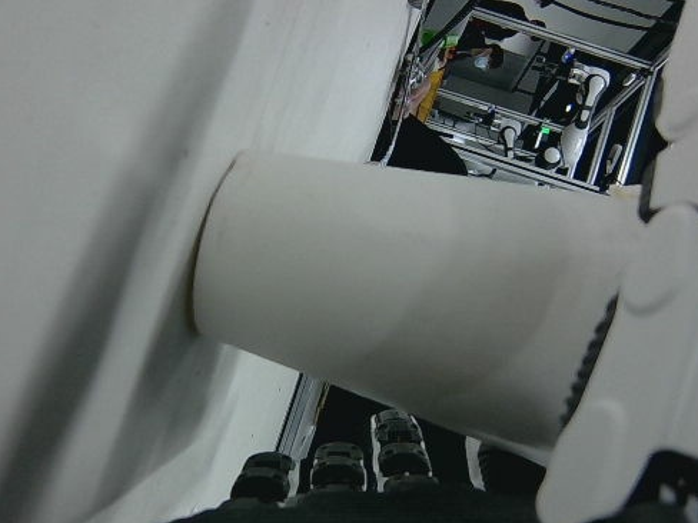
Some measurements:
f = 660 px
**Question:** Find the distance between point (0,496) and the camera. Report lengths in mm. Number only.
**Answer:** 104

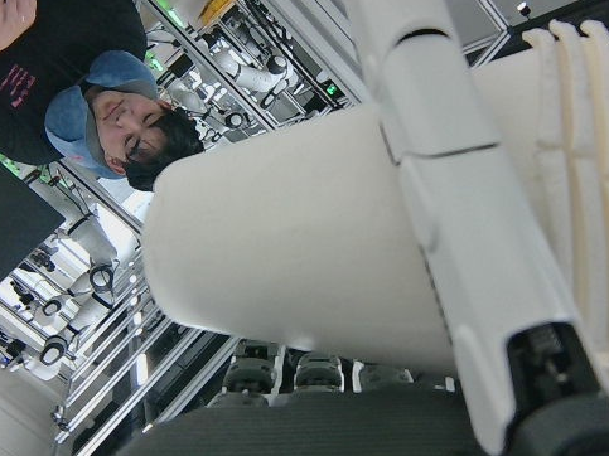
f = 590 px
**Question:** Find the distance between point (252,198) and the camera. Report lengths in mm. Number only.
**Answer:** 125

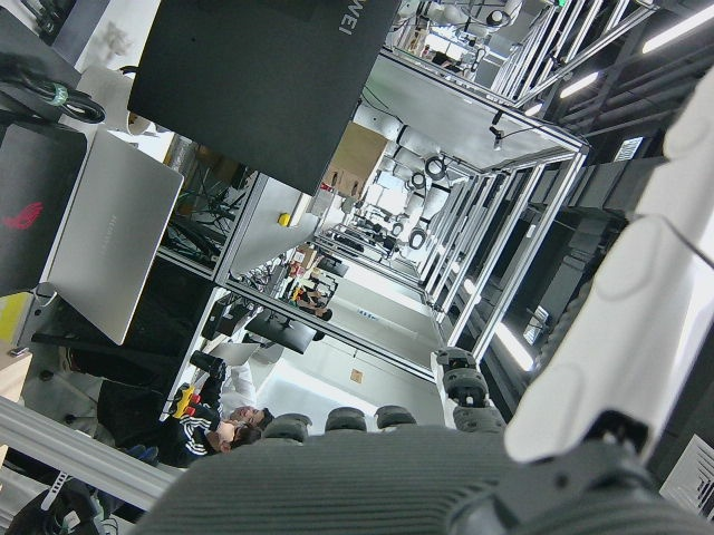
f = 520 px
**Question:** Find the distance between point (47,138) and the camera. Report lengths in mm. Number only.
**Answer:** 705

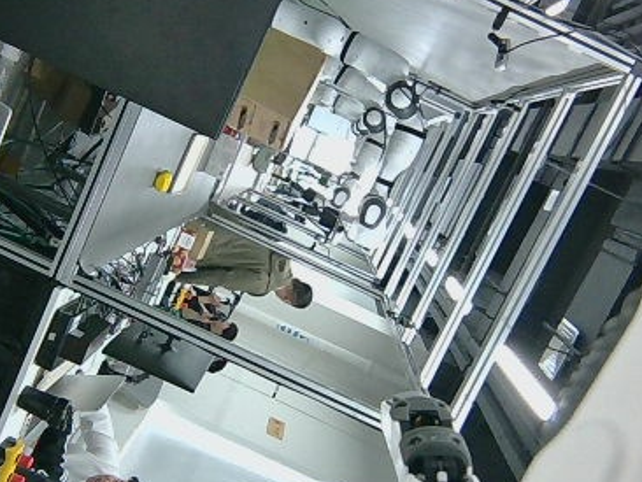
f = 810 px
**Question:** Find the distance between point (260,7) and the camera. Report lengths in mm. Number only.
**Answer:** 702

